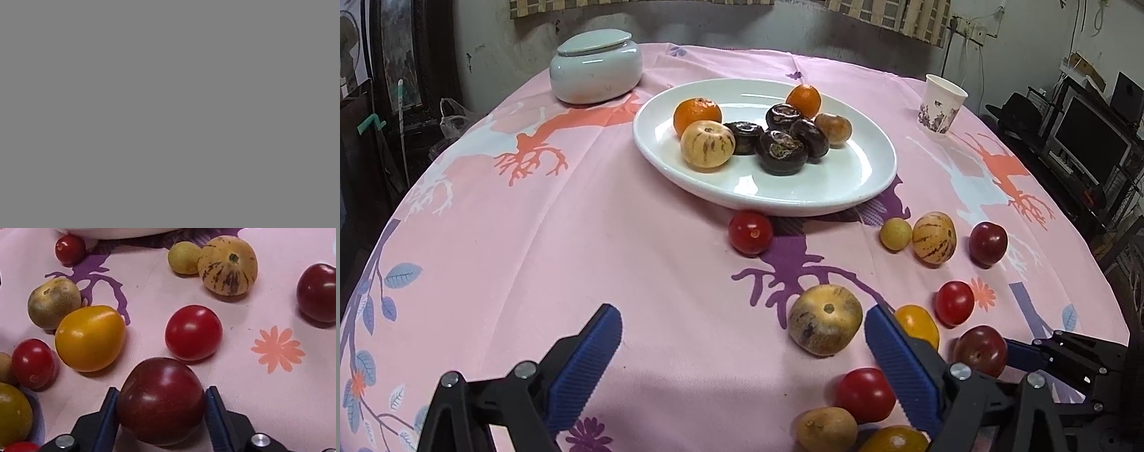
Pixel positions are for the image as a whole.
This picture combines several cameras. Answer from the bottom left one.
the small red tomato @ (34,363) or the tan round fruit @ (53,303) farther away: the tan round fruit
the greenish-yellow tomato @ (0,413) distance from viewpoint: 4 inches
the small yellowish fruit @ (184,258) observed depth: 7 inches
